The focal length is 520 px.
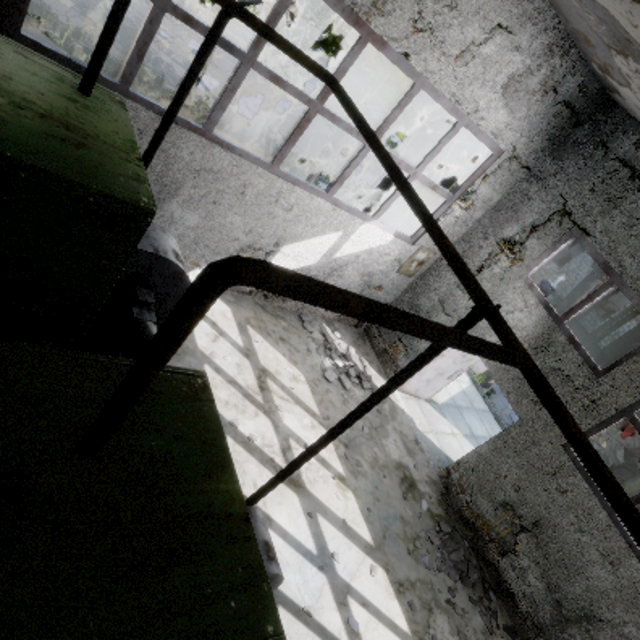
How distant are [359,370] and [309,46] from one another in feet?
22.5

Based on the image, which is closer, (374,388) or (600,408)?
(600,408)

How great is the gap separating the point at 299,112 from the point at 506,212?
1547 centimetres

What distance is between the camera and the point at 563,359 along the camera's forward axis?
32.3ft

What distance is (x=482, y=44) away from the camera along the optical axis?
863 centimetres

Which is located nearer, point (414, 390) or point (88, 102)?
point (88, 102)

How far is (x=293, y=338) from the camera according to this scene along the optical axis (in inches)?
434

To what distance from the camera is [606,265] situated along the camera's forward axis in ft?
32.0

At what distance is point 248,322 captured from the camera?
10.3 m

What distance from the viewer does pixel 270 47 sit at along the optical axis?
94.7 feet

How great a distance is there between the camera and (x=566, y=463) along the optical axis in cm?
934

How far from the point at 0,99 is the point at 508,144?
28.5 feet

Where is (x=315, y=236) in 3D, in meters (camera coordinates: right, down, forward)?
(-0.10, -1.55, 10.40)

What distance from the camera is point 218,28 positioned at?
18.7 feet

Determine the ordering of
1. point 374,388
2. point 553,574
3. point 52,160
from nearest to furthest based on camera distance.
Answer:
1. point 52,160
2. point 553,574
3. point 374,388

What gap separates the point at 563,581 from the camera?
8884 millimetres

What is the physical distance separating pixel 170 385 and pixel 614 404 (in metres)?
8.30

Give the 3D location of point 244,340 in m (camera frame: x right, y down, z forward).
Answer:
(-1.45, 0.44, 9.85)

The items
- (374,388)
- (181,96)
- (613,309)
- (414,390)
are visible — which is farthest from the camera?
(613,309)

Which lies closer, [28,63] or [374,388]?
[28,63]

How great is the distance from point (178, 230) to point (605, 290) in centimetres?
769

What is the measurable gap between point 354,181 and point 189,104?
756 cm

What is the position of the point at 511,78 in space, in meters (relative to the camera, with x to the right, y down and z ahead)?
(3.18, -3.94, 9.32)
